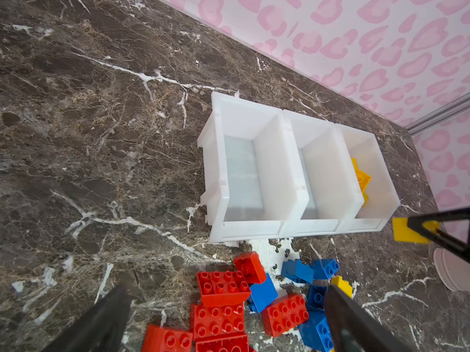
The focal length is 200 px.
The Euclidean distance from the gripper fingertips to the blue brick at (325, 266) is 267 mm.
The distance between the lens and the blue lego at (265, 294) is 272 mm.
The lateral shift required before the jaws line up with the blue lego at (265, 294) is 53 mm right.
